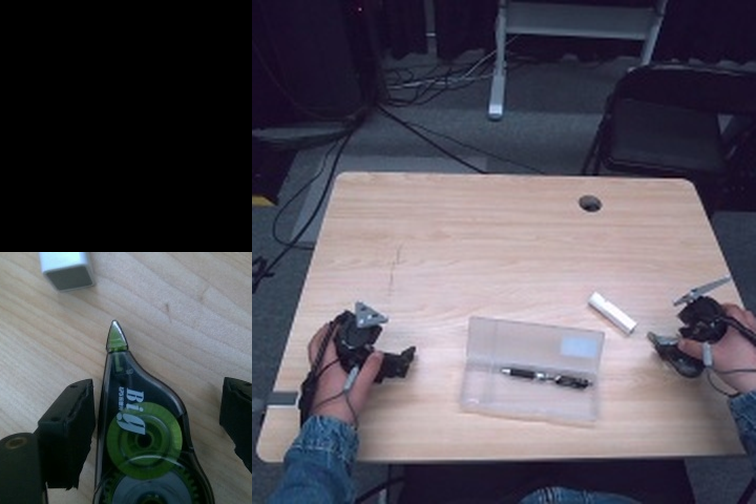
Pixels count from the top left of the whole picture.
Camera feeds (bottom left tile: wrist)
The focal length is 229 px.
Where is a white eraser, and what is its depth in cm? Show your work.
Location: (66, 268)
Edges: (42, 272), (89, 266)
Size in pixels = sqrt((89 - 42)**2 + (272 - 266)**2) = 47 px
True size ~ 1.9 cm
Distance from the camera = focal length * true size / size in pixels = 229 * 1.9 / 47 = 9.3 cm
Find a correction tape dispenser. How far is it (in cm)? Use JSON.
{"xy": [143, 436], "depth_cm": 9.1}
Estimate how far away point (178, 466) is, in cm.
7.6
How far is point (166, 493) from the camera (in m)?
0.074
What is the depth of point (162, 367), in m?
0.110
